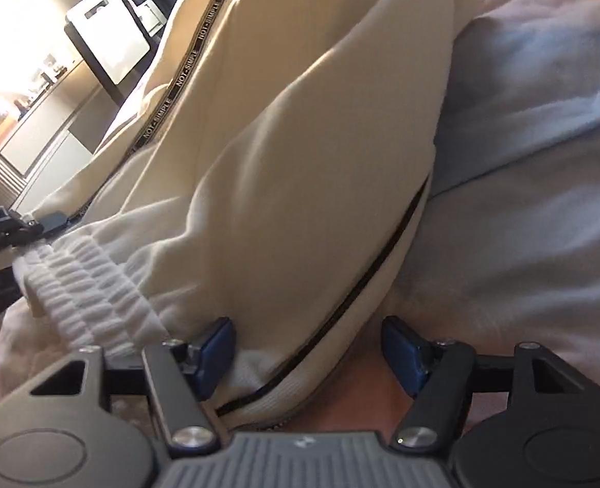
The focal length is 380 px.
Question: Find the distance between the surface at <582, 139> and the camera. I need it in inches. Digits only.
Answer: 6.1

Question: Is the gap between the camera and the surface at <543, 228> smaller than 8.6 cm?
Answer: No.

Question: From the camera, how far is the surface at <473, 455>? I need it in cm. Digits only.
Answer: 5.0

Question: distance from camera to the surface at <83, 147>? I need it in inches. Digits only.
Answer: 46.5

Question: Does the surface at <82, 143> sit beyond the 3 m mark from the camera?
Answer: No.

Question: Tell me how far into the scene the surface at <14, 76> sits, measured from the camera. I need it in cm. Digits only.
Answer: 118.2

